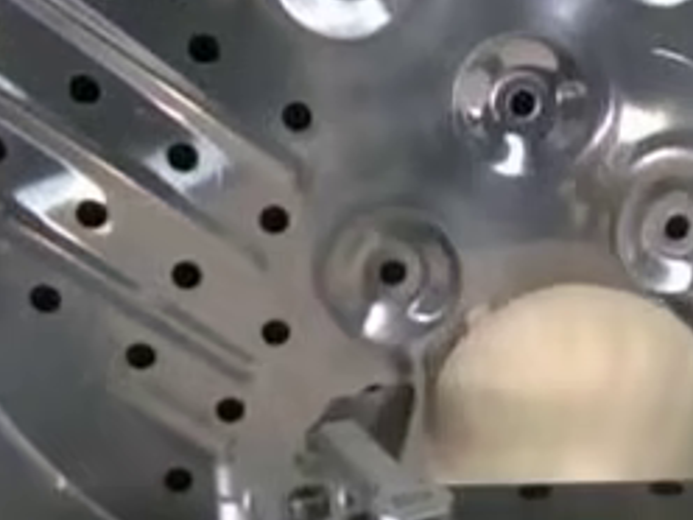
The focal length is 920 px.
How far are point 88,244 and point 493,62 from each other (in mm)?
101

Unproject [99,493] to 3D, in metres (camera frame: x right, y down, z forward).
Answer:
(-0.058, 0.057, 0.248)

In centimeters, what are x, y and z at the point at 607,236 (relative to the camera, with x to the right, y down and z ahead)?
(6.5, -0.6, 22.5)

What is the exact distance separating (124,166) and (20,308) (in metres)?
0.040

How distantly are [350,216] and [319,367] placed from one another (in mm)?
39

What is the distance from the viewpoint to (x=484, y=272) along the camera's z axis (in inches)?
9.04

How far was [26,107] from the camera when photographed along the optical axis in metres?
0.217

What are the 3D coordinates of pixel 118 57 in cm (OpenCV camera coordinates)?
(-4.8, -4.4, 21.3)

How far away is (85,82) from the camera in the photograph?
21.9 cm

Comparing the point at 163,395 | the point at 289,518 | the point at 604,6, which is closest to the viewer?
the point at 289,518

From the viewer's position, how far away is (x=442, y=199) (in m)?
0.223

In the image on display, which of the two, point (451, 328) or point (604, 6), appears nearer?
point (604, 6)

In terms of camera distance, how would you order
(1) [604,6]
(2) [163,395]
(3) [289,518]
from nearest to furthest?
(3) [289,518] → (1) [604,6] → (2) [163,395]

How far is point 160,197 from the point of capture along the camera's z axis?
0.223m

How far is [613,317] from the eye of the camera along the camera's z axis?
229mm

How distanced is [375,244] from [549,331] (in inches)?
1.93

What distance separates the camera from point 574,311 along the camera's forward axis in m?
0.231

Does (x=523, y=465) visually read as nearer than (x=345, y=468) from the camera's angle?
No

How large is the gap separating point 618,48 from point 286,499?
0.126 m

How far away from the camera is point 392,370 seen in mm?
249

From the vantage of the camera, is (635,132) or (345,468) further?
(635,132)

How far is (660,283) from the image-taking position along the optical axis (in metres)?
0.225

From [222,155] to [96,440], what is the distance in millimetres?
74
